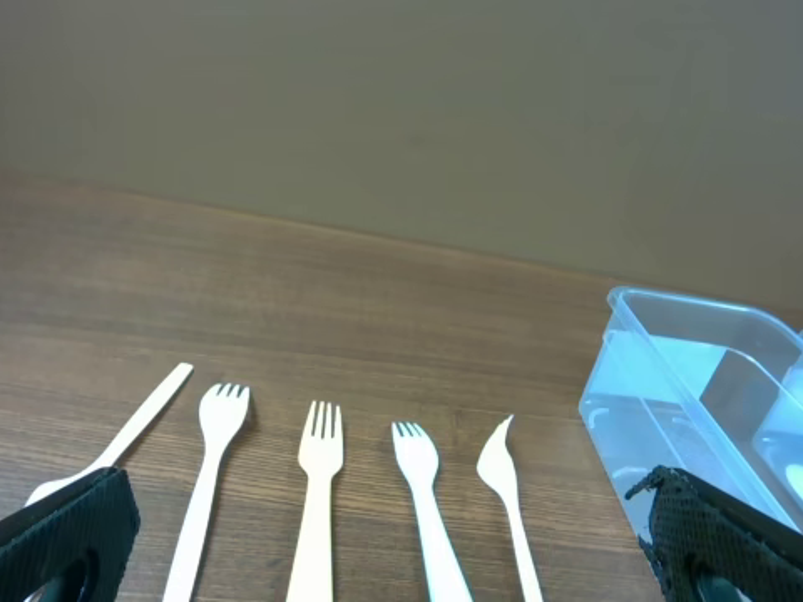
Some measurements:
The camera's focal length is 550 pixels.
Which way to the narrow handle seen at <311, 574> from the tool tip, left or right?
left
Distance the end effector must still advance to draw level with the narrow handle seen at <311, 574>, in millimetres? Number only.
104
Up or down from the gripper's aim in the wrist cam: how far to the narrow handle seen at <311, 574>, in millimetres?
158 down
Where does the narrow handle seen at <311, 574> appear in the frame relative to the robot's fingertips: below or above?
below
